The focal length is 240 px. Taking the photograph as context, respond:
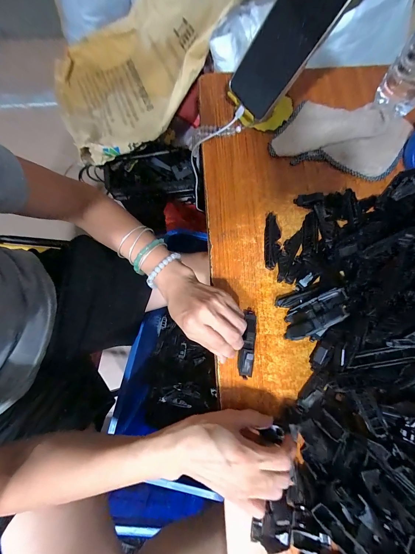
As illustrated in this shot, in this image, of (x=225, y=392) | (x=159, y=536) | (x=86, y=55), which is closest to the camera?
(x=225, y=392)

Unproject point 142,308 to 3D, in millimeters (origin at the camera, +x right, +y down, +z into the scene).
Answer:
(-142, 70, 534)

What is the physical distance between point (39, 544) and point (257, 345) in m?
0.366

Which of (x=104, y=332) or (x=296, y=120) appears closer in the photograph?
(x=296, y=120)

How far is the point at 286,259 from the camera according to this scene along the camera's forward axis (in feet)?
1.103

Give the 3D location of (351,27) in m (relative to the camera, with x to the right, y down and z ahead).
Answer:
(0.306, -0.530, 0.516)

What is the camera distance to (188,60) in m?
0.552

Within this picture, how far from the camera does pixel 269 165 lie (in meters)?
0.378

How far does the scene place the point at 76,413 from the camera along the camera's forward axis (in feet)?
1.419

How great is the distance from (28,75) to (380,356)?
6.985ft

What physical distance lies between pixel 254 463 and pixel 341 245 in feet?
0.848

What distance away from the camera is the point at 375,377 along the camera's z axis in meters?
0.272

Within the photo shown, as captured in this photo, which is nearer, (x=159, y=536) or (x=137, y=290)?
(x=159, y=536)

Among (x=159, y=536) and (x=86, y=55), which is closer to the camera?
(x=159, y=536)

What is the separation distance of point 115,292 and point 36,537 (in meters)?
0.359

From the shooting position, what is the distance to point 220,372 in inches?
12.10

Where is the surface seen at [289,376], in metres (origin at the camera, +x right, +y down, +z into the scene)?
(0.104, 0.126, 0.308)

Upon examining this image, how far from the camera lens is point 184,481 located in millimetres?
530

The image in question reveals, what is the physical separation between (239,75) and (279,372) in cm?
57.5

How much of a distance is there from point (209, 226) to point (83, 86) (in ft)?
2.597

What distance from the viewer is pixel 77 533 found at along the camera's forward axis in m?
0.319

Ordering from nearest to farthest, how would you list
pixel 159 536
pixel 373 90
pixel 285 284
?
pixel 285 284, pixel 159 536, pixel 373 90

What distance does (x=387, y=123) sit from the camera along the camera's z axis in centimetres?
36.8
